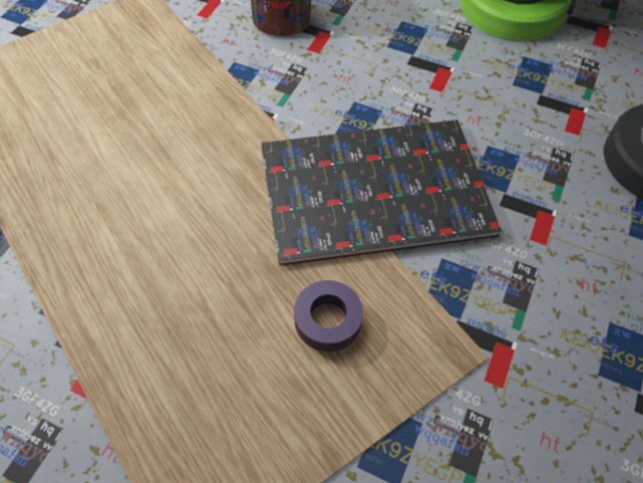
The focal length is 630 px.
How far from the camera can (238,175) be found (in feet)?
2.147

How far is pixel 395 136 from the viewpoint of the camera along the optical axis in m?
0.674

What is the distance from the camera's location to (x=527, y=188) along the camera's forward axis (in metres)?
0.655

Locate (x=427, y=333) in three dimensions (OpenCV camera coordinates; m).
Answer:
(0.093, 0.081, 0.563)

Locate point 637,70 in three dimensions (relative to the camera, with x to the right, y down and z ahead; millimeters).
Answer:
(374, -202, 752)

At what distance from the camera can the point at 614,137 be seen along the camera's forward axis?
65.3 centimetres

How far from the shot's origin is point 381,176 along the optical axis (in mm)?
644

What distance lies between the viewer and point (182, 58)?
0.748 metres

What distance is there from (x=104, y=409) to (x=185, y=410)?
6.6 cm

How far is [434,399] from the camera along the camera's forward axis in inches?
21.02

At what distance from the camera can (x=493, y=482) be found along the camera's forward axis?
1.640 ft

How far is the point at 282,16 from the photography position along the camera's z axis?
2.443 feet

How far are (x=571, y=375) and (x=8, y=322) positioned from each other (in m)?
0.495

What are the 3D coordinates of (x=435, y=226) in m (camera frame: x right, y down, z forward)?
(0.110, -0.015, 0.612)
